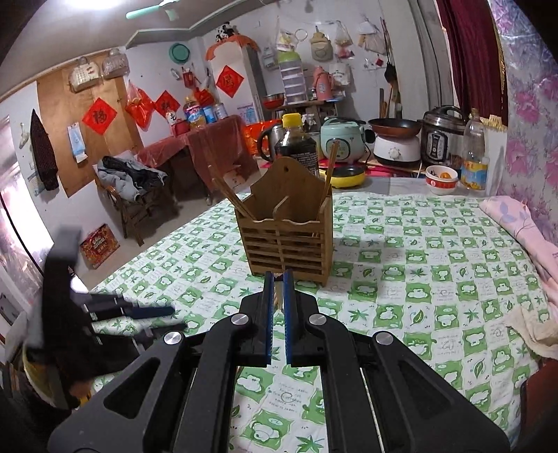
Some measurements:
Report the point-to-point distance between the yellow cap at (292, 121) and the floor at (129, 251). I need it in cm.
around 202.7 cm
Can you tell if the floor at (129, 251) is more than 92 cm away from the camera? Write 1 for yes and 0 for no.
1
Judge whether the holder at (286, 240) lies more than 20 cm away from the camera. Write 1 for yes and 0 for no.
1
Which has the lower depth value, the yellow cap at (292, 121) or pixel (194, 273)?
the yellow cap at (292, 121)
